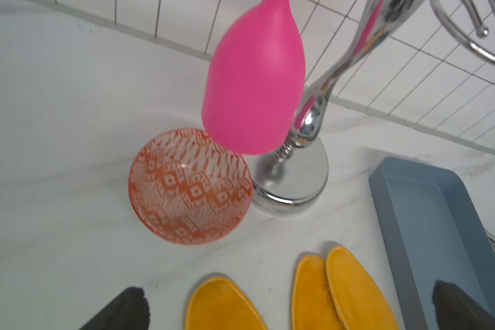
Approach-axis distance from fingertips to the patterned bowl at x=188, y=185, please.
0.199 m.
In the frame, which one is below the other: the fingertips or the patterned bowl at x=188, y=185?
The fingertips.
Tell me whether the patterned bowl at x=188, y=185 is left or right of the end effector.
Left.
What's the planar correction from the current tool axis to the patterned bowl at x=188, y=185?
Left 0.099 m; down 0.108 m.
